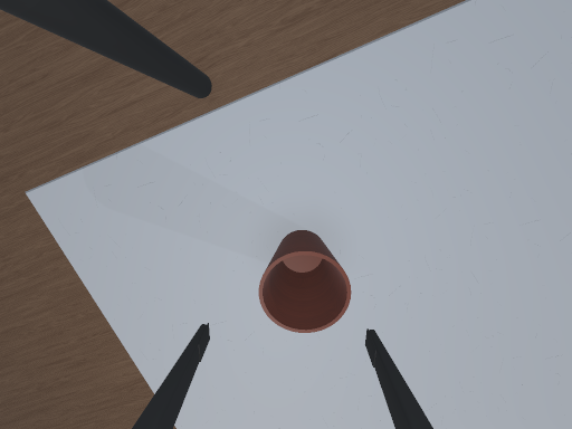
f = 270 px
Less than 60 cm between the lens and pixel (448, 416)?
Yep
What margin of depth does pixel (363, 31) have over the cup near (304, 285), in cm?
67.5
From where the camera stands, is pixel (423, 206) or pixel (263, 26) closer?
pixel (423, 206)
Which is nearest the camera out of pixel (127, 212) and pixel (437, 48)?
pixel (437, 48)
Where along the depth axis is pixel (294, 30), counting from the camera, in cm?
94.2
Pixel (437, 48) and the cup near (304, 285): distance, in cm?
23.9
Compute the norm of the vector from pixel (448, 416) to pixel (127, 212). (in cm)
44.5
